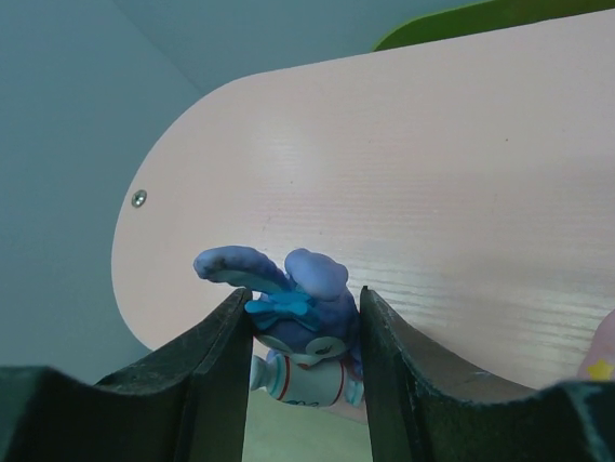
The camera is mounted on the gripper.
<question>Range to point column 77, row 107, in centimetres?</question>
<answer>Around 63.0 centimetres.</answer>
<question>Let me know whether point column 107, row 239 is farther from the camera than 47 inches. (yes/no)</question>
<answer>No.</answer>
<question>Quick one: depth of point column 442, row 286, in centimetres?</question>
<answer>Around 16.0 centimetres.</answer>
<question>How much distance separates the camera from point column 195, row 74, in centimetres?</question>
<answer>Around 77.0 centimetres.</answer>
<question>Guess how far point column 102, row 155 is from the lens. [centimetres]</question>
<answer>Around 66.5 centimetres.</answer>
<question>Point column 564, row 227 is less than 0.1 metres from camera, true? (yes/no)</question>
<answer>No.</answer>
